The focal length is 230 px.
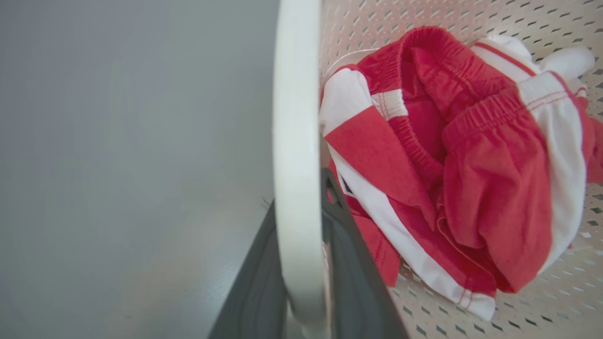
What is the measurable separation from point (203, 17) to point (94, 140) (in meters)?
0.135

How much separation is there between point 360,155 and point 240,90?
0.118 m

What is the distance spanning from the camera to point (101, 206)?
177 mm

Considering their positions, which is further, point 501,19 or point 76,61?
point 76,61

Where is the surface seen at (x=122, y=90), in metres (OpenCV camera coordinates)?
(-0.145, -0.058, 0.182)

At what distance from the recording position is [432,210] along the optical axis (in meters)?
0.138

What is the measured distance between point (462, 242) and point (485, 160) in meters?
0.050

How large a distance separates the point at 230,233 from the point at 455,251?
16.2 cm

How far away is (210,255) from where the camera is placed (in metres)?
0.186

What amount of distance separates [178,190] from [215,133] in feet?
0.181

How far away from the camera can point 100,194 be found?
17.7 cm

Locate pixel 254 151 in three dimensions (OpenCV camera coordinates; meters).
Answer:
(-0.038, -0.008, 0.194)

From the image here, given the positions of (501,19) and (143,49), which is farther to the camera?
(143,49)

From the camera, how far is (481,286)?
0.444 feet

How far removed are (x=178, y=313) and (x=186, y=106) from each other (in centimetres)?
16.9

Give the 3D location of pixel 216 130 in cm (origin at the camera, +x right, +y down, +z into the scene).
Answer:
(-6.9, -2.6, 19.1)

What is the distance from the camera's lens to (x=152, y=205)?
182 millimetres

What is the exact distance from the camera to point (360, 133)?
0.137 m

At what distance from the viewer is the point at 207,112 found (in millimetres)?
191

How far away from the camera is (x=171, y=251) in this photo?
0.182 metres
